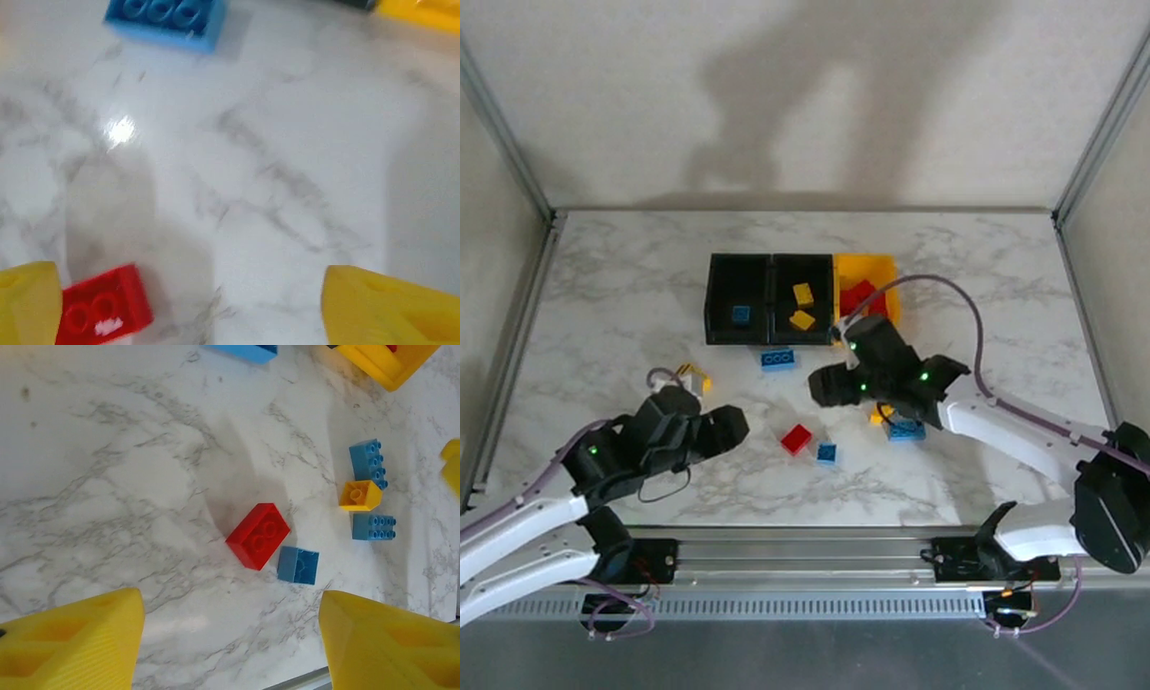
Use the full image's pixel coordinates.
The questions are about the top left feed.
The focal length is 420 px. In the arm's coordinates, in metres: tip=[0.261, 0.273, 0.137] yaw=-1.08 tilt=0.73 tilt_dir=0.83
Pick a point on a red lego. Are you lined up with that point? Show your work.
Red lego: pixel (100, 311)
Going straight down, the gripper lands at: (264, 256)
Offset right in the image ~ -0.080 m
Offset up in the image ~ -0.027 m
Image right, in the arm's axes = (cos(yaw), sin(yaw)) = (cos(-1.08), sin(-1.08)) = (0.471, -0.882)
Image up, in the arm's axes = (-sin(yaw), cos(yaw)) = (0.882, 0.471)
Move = offset right * image right + offset up * image up = -0.080 * (0.471, -0.882) + (-0.027) * (0.882, 0.471) = (-0.061, 0.058) m
New position = tip + move = (0.261, 0.273) + (-0.061, 0.058) = (0.200, 0.331) m
Distance to move = sqrt((-0.061)**2 + 0.058**2) = 0.084 m
Lined up (within 0.02 m)? 0.084 >= 0.02, so no
